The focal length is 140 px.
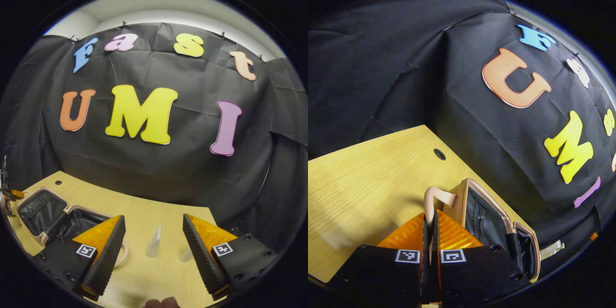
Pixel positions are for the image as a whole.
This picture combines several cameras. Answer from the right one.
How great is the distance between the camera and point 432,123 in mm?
526

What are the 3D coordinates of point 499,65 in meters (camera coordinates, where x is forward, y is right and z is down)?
(0.430, 0.176, -0.402)

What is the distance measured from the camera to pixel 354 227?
0.093 metres

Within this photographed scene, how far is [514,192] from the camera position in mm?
600

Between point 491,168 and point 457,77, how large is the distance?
44.3 cm

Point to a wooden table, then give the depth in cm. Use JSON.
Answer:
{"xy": [340, 179], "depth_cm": 11.7}

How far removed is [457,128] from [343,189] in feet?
1.522

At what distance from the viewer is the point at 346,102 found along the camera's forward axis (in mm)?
316

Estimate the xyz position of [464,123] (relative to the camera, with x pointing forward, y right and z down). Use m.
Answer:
(0.518, 0.012, -0.137)

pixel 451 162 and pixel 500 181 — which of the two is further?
pixel 500 181

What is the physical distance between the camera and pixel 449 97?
0.480 meters

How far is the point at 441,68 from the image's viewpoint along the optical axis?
0.427 meters

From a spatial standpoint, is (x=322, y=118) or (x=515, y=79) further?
(x=515, y=79)

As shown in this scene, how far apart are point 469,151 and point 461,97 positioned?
24.8 cm

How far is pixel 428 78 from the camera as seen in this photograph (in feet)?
1.462

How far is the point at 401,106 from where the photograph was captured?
487mm

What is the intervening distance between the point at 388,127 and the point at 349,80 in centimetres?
30.1

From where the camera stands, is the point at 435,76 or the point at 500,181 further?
the point at 500,181
